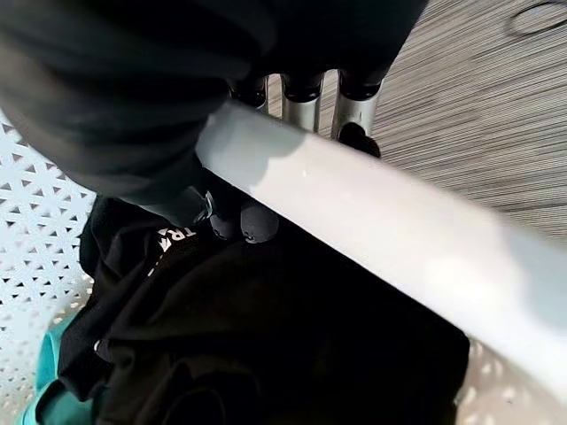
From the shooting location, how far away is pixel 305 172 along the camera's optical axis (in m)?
0.079

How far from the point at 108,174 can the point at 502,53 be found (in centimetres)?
82.2

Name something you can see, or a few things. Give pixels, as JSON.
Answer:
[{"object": "black garment", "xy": [267, 336]}]

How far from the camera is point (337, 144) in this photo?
78 millimetres

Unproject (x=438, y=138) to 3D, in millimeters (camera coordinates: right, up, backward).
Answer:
(386, 200, -642)

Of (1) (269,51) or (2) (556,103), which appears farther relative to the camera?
(2) (556,103)

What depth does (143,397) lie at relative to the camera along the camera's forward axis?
0.354ft

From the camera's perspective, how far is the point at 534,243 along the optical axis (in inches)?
2.41

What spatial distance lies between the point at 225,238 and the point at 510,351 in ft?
0.321

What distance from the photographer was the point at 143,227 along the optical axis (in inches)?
6.12

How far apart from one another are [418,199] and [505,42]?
792 mm

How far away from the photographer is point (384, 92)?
0.756 metres

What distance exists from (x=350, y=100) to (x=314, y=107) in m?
0.014

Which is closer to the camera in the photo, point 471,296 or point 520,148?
point 471,296

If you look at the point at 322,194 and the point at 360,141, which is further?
the point at 360,141

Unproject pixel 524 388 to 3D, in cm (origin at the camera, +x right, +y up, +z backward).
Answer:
(6.3, -4.0, -6.8)

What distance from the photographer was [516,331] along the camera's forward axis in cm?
6.1

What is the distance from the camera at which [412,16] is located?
0.067 metres
